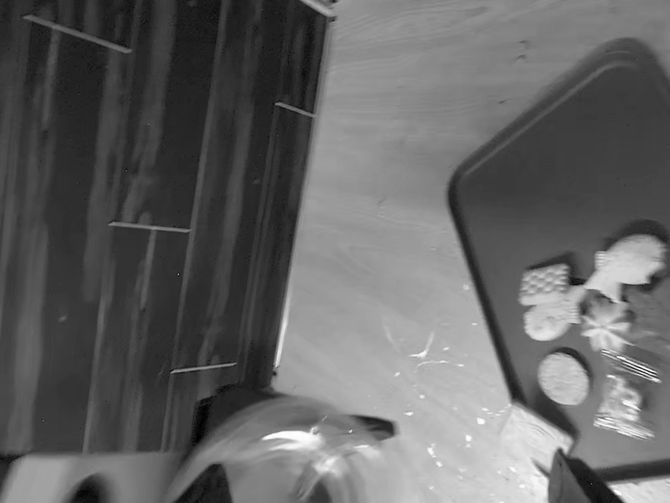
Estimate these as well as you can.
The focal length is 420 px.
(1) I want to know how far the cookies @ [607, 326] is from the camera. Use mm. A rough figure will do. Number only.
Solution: 339
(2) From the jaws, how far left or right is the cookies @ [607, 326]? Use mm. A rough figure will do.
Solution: right 178
